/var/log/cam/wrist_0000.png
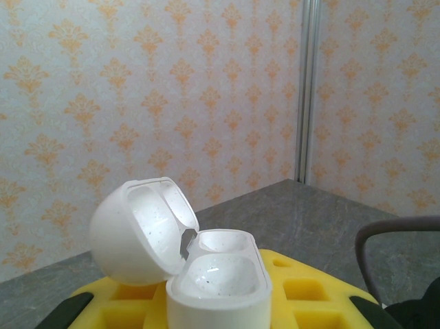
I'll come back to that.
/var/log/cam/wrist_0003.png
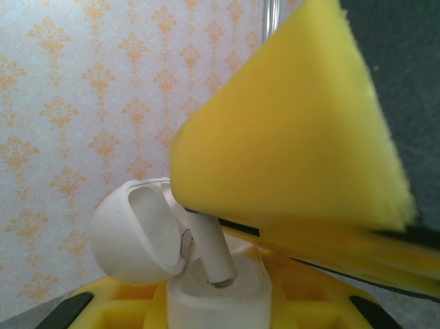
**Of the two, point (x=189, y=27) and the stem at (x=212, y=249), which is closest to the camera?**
stem at (x=212, y=249)

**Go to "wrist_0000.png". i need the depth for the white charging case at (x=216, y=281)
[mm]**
62

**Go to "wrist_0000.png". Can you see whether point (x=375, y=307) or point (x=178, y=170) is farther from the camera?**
point (x=178, y=170)

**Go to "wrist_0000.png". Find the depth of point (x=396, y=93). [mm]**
647

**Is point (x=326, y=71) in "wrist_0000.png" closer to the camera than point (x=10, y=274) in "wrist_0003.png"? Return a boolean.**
False

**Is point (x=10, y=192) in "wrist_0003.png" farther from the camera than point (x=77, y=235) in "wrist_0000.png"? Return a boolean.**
False

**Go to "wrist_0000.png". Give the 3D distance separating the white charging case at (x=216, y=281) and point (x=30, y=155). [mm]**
512

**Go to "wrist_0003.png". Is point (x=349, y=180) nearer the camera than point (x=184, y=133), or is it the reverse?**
point (x=349, y=180)

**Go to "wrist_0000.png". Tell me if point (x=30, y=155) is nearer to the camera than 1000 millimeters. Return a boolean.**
True

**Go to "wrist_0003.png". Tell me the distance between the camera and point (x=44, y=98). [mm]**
441

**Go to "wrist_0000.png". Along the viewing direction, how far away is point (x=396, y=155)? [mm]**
676

